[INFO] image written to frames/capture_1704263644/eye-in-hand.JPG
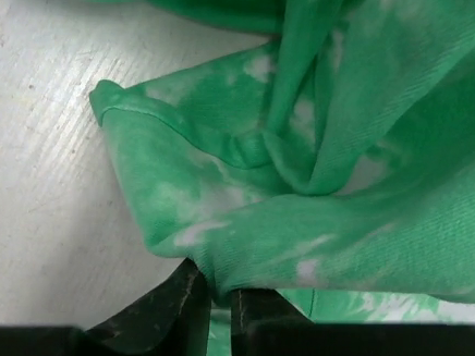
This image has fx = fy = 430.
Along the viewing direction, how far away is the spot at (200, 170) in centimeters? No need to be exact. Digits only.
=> 17
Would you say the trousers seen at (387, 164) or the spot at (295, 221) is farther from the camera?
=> trousers seen at (387, 164)
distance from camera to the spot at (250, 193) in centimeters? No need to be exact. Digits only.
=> 18
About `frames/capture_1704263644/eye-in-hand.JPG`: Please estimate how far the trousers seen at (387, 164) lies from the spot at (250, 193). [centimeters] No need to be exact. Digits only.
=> 5
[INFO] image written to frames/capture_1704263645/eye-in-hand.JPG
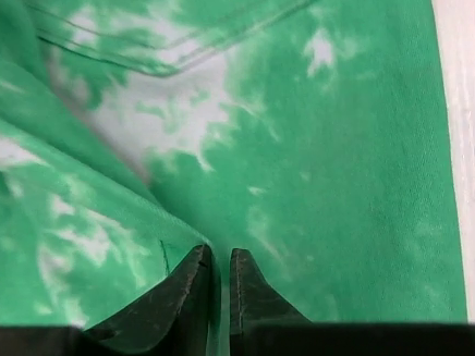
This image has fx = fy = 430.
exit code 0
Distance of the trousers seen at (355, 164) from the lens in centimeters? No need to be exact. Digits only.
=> 17
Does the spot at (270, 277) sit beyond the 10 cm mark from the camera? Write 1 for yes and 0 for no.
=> 1
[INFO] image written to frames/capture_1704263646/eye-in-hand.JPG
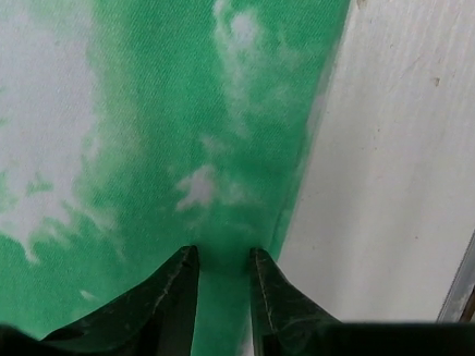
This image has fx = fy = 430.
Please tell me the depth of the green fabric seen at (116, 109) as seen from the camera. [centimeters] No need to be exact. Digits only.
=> 13
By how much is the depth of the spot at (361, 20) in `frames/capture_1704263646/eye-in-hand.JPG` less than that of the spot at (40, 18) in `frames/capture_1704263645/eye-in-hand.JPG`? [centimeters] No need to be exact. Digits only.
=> 3
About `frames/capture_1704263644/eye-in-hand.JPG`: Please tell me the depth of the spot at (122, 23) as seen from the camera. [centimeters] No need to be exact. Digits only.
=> 19
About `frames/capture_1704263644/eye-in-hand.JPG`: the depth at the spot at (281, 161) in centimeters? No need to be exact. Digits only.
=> 18
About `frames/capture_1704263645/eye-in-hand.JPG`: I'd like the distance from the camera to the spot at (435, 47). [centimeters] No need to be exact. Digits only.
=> 18
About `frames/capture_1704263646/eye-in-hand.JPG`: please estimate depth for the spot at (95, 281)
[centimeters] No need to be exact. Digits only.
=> 15
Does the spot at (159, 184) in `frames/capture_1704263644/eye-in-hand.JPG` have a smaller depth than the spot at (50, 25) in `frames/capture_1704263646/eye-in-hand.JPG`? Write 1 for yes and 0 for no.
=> 0
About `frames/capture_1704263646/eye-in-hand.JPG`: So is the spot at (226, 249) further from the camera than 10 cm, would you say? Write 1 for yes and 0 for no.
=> 1
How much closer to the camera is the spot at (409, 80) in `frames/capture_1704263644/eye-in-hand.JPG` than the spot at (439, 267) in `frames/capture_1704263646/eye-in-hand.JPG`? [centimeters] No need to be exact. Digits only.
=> 6
